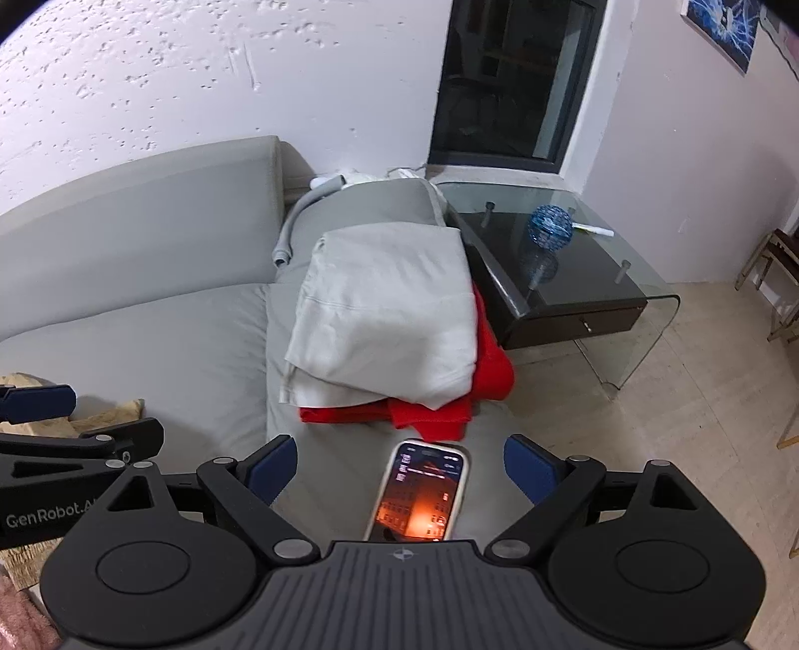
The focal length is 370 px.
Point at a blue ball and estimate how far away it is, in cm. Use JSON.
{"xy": [549, 223], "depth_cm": 64.7}
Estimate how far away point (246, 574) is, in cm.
4.7
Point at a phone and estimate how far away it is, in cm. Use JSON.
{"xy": [419, 493], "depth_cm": 35.8}
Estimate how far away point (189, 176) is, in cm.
53.4
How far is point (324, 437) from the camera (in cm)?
40.0
